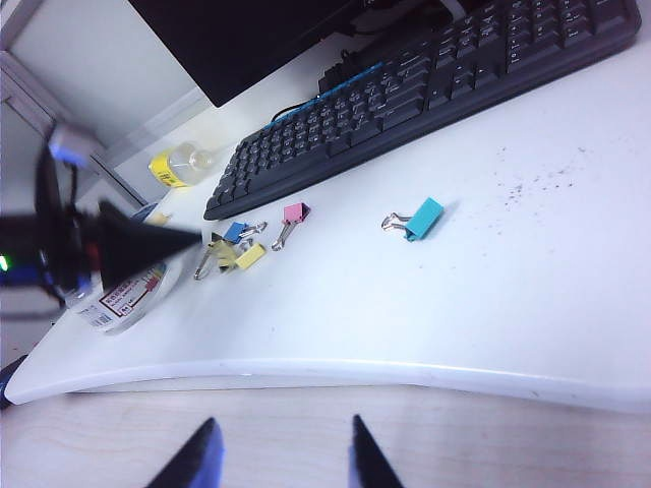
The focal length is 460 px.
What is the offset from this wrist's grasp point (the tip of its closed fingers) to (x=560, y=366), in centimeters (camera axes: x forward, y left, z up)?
(8.2, -9.7, -1.0)

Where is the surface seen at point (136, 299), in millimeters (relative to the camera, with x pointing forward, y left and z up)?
(450, 188, -55)

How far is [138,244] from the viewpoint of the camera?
0.361 meters

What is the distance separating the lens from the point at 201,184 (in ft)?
2.362

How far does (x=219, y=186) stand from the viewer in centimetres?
55.5

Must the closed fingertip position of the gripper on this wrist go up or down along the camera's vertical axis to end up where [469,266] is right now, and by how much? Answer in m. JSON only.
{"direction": "up", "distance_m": 0.024}

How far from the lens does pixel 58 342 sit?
57.2cm

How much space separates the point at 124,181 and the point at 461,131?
2.686 feet

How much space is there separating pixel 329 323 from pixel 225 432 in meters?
0.149

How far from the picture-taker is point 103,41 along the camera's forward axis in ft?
2.466

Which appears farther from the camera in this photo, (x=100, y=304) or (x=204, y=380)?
(x=100, y=304)

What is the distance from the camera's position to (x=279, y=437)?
31.9 centimetres

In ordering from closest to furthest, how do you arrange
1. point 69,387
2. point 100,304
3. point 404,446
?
point 404,446 < point 100,304 < point 69,387

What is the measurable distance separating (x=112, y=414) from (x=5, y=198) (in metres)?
0.569

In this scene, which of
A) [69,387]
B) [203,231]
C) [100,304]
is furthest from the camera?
[203,231]

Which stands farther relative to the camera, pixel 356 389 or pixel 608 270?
pixel 356 389

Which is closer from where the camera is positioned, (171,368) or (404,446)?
(404,446)

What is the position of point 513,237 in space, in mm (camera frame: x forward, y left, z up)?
(240, -94, 3)

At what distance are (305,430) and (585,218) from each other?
0.699 ft

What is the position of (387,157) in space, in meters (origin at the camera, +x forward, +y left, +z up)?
(0.397, -0.048, 0.073)

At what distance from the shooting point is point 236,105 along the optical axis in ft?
2.407

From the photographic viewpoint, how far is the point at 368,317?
26.3cm

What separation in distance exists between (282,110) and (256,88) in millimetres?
48

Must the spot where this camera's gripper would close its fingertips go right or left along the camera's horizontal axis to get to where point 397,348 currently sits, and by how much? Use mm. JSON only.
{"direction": "right", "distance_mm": 42}

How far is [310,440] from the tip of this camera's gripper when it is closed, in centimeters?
22.4

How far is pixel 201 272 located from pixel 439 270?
27.9cm

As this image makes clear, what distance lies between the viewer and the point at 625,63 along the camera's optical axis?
0.947 ft
